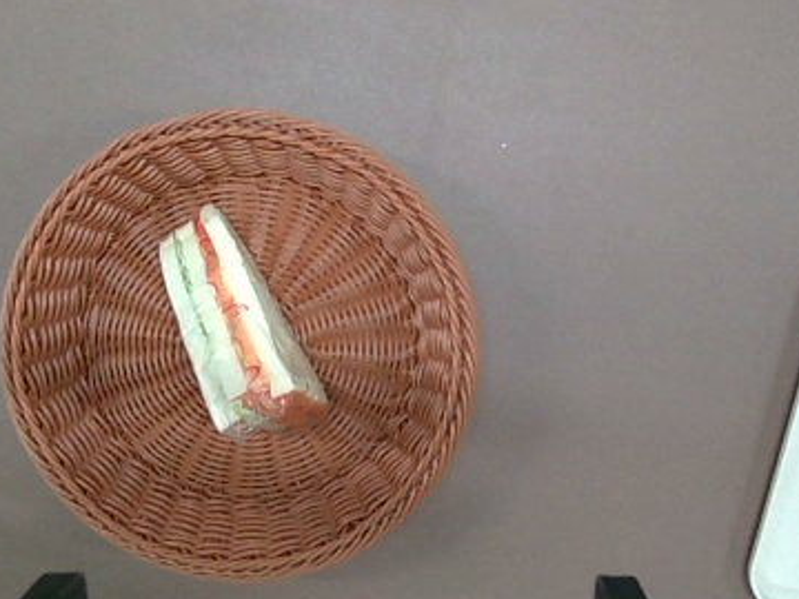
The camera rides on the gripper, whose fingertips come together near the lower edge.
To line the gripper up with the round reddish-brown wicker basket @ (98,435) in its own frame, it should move 19.1 cm to the left and 9.4 cm down.
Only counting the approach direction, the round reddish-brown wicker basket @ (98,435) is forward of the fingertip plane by 39.2 cm.
